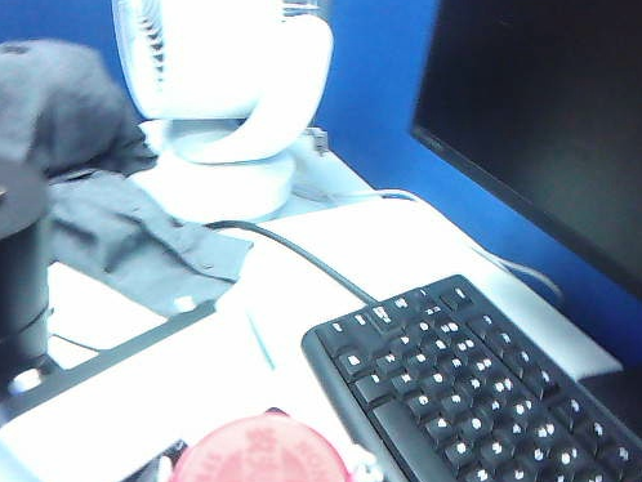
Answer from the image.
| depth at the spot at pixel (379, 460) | 33.6 cm. |
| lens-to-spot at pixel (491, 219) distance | 55.6 cm. |
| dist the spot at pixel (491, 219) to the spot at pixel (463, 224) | 3.9 cm. |
